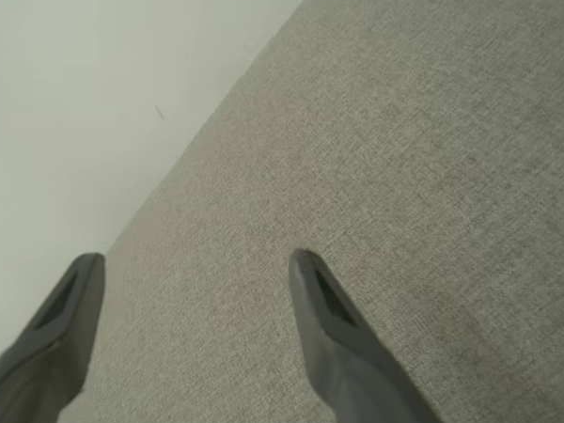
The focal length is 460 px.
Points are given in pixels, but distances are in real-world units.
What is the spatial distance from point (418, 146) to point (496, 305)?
0.070 metres

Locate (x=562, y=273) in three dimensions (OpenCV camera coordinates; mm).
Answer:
(76, 17, 138)

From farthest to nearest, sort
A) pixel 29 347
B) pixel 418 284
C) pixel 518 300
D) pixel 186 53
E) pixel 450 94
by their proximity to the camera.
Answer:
pixel 186 53
pixel 450 94
pixel 418 284
pixel 518 300
pixel 29 347

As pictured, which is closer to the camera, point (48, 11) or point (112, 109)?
point (48, 11)

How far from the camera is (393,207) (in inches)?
7.28

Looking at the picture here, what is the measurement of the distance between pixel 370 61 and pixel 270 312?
13.2 centimetres

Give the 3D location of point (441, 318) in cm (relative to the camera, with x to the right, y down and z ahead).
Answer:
(5.0, 3.4, 15.5)

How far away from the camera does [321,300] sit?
0.301 feet

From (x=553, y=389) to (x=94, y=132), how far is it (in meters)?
0.521

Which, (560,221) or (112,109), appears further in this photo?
(112,109)

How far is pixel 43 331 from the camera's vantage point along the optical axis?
0.254ft

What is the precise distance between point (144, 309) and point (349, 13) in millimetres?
220

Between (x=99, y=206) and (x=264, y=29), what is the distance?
11.96 inches

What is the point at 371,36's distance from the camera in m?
0.250

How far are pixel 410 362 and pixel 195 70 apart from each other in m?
0.454

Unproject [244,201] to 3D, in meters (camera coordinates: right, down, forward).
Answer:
(-0.021, -0.005, 0.262)

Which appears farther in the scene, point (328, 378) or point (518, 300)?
point (518, 300)

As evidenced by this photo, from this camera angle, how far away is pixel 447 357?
0.148 m

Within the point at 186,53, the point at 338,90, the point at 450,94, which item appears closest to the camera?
the point at 450,94

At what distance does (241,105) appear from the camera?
13.35 inches

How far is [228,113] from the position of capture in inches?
13.99

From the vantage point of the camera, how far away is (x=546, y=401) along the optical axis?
0.128 metres

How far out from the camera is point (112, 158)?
0.559 meters
